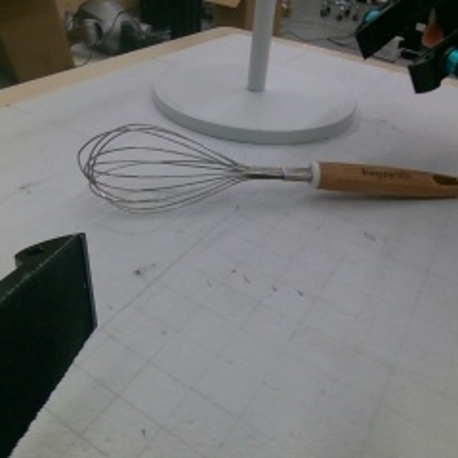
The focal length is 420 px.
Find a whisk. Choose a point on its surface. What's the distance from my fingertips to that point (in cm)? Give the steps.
Where the fingertips would meet: at (283, 256), depth ≈ 11.4 cm
Whisk: at (151, 170), depth ≈ 31.2 cm
Ahead = object depth - fingertip depth = 31.2 - 11.4 = 19.8 cm
Right of the fingertips ≈ -8.2 cm
Down from the fingertips ≈ -5.1 cm
Total distance = sqrt(ahead^2 + right^2 + down^2) = sqrt(19.8^2 + (-8.2)^2 + (-5.1)^2) = 22.0 cm
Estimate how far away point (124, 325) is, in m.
0.20
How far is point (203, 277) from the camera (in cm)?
22.9
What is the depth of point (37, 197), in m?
0.27
